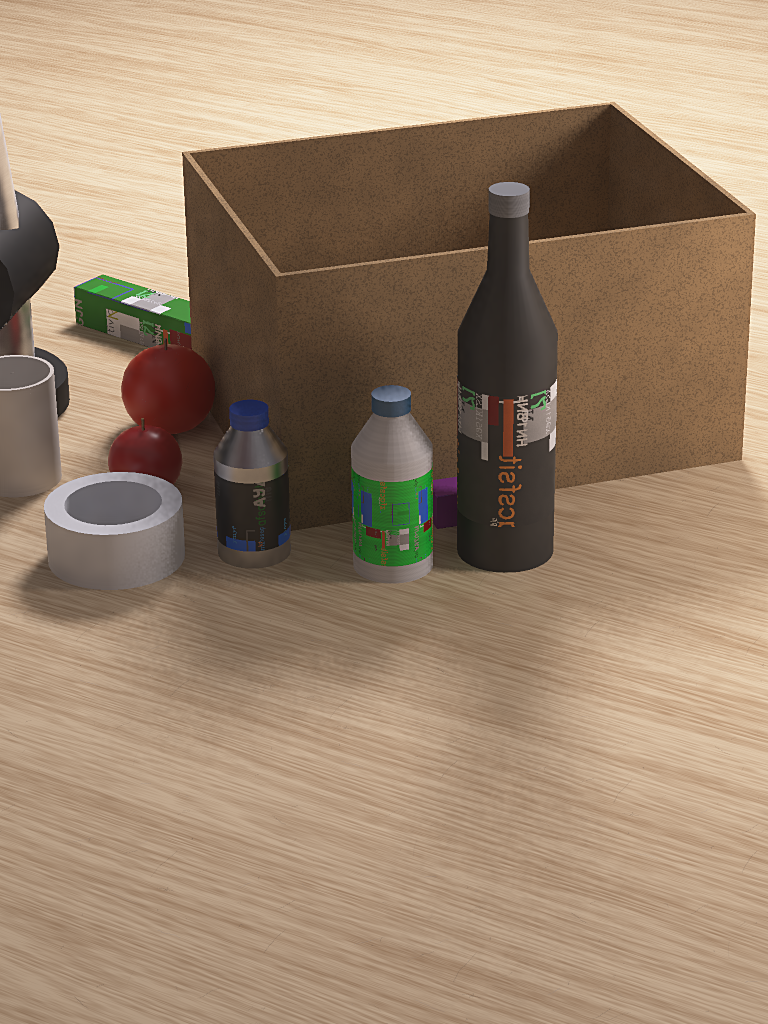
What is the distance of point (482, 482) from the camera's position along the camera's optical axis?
199.5cm

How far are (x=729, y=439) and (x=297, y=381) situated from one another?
1.275ft

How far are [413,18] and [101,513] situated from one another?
56.66 inches

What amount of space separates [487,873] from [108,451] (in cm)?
69.2

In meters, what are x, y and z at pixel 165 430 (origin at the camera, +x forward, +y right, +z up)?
(2.229, -0.187, 0.070)

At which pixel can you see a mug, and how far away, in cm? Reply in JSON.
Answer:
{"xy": [28, 427], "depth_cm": 212.4}

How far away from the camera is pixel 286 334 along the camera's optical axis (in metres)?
2.013

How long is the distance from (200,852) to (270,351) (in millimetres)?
493

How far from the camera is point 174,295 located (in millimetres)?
2530

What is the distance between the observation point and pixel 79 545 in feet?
6.545

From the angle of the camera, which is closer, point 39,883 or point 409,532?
point 39,883

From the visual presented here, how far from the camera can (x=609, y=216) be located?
238.8 cm

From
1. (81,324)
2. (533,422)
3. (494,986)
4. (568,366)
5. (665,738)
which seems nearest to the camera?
(494,986)

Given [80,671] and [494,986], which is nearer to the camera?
[494,986]

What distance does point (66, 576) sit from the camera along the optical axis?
6.617 ft

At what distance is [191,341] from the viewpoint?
91.50 inches

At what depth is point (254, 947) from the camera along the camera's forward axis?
160.2cm

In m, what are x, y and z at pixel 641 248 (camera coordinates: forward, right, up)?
(2.076, 0.205, 0.210)
